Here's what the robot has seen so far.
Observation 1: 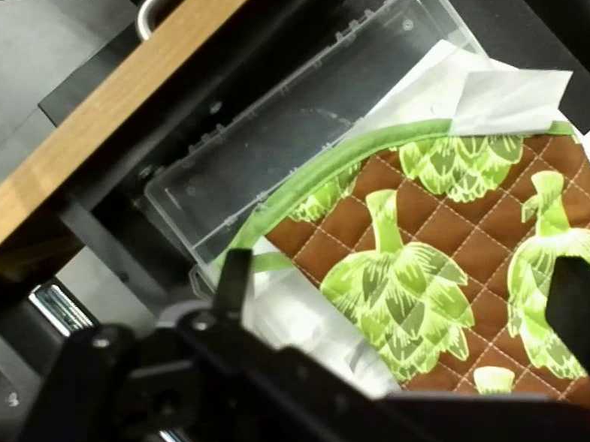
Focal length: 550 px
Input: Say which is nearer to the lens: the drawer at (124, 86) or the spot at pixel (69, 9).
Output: The drawer at (124, 86)
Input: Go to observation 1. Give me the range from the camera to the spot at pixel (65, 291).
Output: 34.8 cm
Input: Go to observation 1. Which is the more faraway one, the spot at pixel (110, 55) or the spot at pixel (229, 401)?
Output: The spot at pixel (110, 55)
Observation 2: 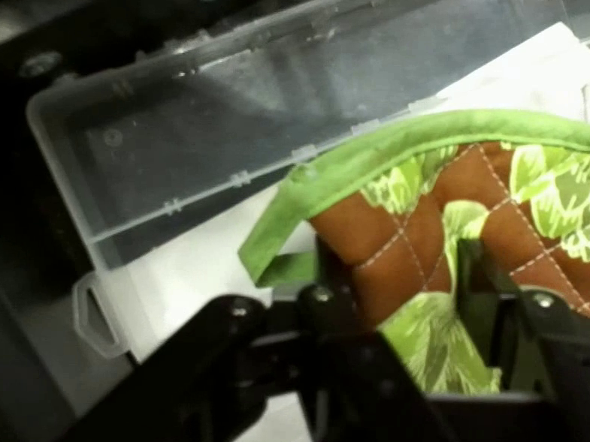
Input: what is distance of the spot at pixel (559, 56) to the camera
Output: 20.5 cm
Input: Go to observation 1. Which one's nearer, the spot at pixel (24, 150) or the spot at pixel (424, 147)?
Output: The spot at pixel (424, 147)
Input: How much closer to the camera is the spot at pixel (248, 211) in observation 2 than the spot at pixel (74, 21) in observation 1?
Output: 85.3 cm
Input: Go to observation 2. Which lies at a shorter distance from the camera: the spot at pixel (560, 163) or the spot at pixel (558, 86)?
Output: The spot at pixel (560, 163)
